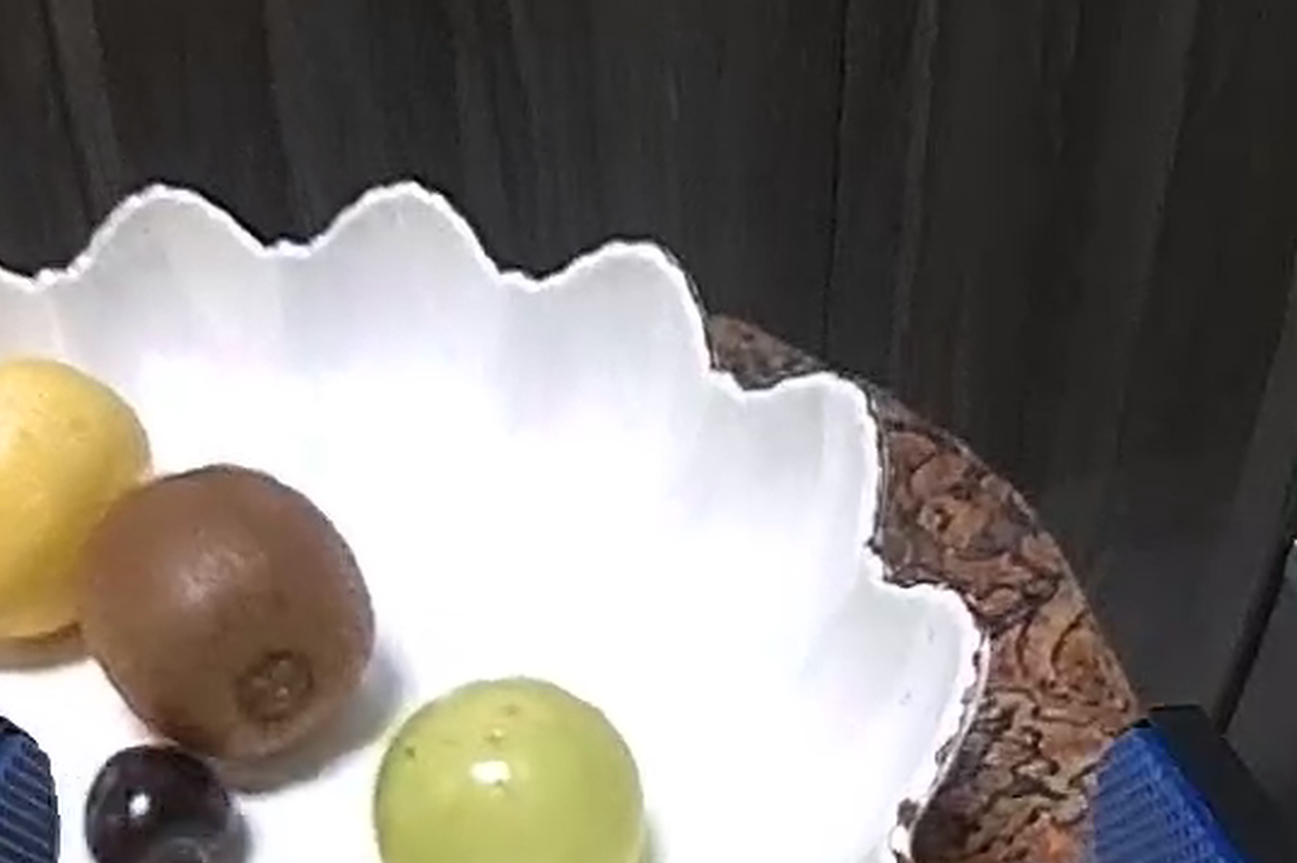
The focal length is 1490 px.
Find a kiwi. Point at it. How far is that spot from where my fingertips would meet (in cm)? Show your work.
Where the fingertips would meet: pixel (583, 723), depth ≈ 12.9 cm
Kiwi: pixel (220, 586), depth ≈ 26.5 cm
Forward = object depth - fingertip depth = 26.5 - 12.9 = 13.6 cm
Right of the fingertips ≈ -6.5 cm
Down from the fingertips ≈ 1.4 cm
Total distance = sqrt(forward^2 + right^2 + down^2) = sqrt(13.6^2 + (-6.5)^2 + 1.4^2) = 15.1 cm
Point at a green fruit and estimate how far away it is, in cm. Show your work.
Location: (502, 782)
Opposite edges: (377, 838), (639, 795)
Apparent span = sqrt((639 - 377)^2 + (838 - 795)^2) = 266 px
Real span ≈ 4.5 cm
Depth = focal length * real span / apparent span = 1490 * 4.5 / 266 = 25.2 cm
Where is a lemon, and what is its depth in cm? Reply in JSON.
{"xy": [34, 444], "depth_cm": 29.4}
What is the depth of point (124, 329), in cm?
34.6
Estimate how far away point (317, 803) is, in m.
0.277
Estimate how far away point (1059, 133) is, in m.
0.580
